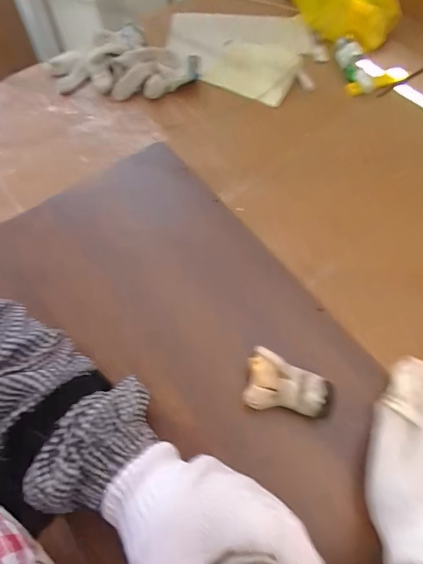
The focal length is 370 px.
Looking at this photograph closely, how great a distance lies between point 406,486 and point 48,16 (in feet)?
5.680

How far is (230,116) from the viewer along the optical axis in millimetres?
610

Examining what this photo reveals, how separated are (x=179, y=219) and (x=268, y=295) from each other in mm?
284

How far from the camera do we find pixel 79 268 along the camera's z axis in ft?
2.047

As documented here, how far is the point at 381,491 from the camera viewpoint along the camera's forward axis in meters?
0.271

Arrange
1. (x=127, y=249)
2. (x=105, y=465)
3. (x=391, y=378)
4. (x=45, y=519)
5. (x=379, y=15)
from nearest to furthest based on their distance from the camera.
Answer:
1. (x=105, y=465)
2. (x=45, y=519)
3. (x=391, y=378)
4. (x=127, y=249)
5. (x=379, y=15)

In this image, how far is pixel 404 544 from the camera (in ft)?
0.805

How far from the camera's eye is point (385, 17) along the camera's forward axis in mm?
685

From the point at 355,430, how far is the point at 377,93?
0.592m

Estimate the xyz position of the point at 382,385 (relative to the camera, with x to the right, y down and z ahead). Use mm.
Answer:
(155, 94, 334)

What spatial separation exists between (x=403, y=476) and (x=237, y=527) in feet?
0.440

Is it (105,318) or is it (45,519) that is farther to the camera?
(105,318)

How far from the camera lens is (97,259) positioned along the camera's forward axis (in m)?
0.606

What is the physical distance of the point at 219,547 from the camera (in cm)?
21.4

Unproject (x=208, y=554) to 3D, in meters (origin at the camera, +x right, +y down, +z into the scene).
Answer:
(-0.002, 0.157, 0.213)

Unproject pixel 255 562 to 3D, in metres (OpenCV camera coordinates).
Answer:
(0.025, 0.158, 0.207)

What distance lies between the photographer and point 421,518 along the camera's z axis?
0.249 meters

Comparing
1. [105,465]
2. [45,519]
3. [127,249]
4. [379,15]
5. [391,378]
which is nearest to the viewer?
[105,465]

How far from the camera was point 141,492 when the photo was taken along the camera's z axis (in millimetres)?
244

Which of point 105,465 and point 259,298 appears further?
point 259,298

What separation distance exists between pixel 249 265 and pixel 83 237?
0.961 ft

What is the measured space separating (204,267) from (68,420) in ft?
1.389

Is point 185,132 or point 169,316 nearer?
point 185,132
